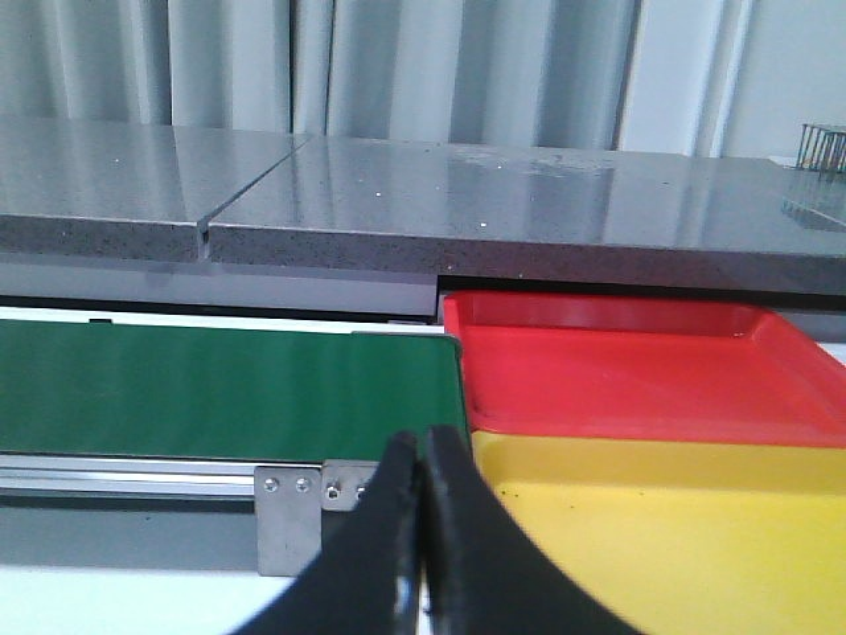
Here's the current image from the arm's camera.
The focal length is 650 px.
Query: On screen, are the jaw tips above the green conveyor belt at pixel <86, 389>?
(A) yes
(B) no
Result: B
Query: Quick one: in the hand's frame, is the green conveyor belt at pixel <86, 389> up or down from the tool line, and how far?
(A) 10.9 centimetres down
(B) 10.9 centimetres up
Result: A
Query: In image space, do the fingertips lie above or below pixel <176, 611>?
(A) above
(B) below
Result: A
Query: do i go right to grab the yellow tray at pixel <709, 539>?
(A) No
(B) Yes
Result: B
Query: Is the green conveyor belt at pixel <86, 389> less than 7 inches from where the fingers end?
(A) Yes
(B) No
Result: B
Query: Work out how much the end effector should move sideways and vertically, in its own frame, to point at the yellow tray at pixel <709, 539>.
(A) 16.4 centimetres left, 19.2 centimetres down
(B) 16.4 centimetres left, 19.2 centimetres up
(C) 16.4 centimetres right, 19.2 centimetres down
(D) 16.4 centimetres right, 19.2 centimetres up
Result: C
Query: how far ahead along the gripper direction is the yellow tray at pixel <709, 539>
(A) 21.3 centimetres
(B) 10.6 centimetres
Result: A
